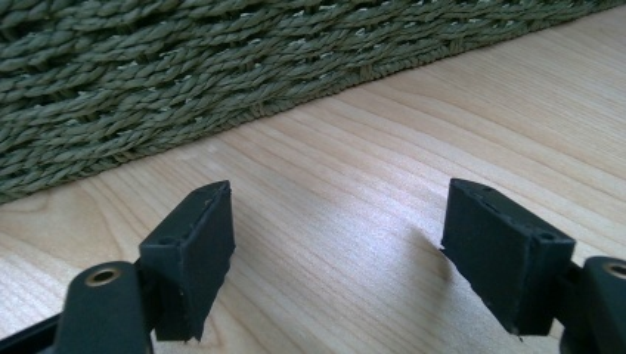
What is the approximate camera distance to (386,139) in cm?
13.2

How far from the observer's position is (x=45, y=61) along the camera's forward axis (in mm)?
82

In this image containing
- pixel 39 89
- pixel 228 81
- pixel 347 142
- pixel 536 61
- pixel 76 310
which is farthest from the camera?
pixel 536 61

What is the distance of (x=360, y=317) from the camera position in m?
0.096

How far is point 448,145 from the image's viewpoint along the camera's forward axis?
0.434 feet

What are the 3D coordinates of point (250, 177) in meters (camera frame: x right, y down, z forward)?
(-0.023, 0.000, 0.119)

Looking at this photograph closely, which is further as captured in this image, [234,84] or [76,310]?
[234,84]

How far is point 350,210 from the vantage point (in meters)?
0.115

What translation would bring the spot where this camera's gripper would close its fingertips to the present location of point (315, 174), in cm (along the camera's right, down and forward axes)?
(-0.8, -0.7, 0.9)

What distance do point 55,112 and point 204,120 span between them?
0.043 m

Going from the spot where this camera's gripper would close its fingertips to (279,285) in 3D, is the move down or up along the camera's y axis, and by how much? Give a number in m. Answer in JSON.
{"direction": "down", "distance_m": 0.027}

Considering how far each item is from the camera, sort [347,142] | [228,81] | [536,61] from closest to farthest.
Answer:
[228,81] < [347,142] < [536,61]

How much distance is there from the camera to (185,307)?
6.2 cm

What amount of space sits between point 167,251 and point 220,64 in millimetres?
66

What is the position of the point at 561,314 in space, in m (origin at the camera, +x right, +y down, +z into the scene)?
(0.049, 0.027, 0.062)

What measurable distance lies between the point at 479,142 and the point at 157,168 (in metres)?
0.129

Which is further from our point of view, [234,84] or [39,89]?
[234,84]

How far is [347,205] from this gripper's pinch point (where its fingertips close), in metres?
0.006

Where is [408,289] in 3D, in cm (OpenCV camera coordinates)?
(3.0, 3.6, 10.1)

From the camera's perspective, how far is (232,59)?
10.3 centimetres

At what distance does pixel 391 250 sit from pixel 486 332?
0.036m

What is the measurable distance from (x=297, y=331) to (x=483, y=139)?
0.106 meters

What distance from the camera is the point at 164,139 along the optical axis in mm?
117

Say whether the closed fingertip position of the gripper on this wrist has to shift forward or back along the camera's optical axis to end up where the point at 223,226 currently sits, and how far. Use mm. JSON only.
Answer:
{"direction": "back", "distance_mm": 31}

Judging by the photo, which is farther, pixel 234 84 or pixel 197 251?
pixel 234 84

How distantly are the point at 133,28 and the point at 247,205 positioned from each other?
0.062 m

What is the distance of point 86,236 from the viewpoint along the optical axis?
105 mm
